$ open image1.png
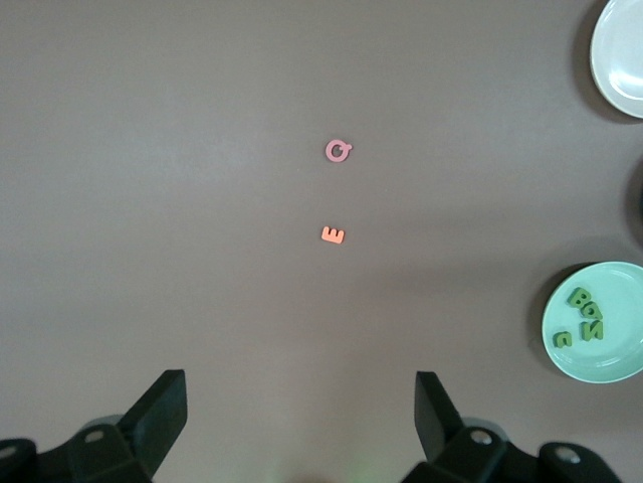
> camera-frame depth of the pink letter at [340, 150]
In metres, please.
0.585 metres
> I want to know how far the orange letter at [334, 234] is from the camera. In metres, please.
0.602 metres
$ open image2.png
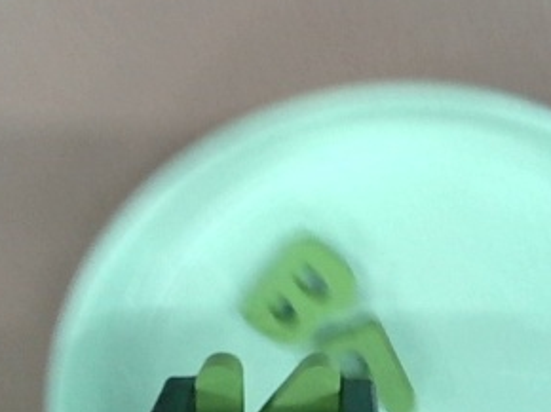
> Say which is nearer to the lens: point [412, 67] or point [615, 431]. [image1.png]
point [412, 67]
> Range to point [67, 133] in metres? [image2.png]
0.221 metres
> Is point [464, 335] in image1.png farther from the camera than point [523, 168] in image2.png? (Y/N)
Y
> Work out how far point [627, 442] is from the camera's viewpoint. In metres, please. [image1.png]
0.663 metres
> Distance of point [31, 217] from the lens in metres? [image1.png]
0.608 metres
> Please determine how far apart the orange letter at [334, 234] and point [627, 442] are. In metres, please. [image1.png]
0.617 metres
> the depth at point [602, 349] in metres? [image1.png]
0.632 metres
